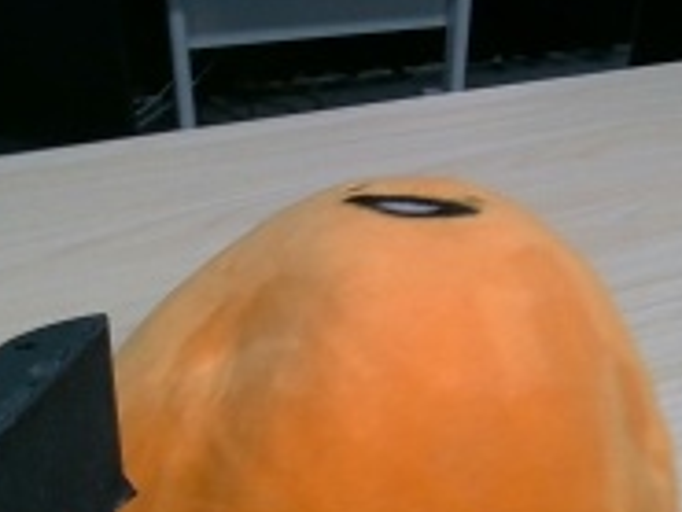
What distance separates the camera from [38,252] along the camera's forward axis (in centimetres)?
35.9

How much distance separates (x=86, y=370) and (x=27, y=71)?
177.9cm

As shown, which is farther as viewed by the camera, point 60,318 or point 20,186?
point 20,186

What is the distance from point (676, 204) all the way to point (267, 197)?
0.668ft

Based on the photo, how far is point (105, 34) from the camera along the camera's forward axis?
1.66m

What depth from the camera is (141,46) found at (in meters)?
1.93

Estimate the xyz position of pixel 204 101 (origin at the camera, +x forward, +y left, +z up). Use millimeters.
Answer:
(2190, 362, 412)

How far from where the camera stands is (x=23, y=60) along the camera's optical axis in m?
1.70

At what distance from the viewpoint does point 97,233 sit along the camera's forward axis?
371 millimetres

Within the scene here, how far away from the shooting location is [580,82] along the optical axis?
21.33 inches

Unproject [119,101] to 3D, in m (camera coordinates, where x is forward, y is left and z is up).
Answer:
(1.727, 0.463, 0.324)

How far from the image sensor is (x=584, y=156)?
442mm

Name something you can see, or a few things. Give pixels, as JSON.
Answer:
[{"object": "toy", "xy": [403, 469]}]

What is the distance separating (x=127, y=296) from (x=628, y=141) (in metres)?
0.30

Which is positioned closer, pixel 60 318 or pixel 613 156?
pixel 60 318

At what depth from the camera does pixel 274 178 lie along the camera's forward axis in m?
0.42

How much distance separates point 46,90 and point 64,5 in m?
0.19

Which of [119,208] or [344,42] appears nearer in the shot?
[119,208]
